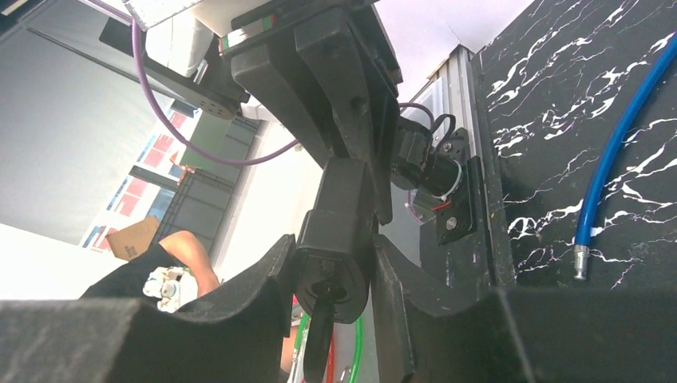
<question>How far do the arm's fingertips sit from the key at pixel x=319, y=339? Measure in centimetres.</question>
<answer>approx. 4.6 centimetres</answer>
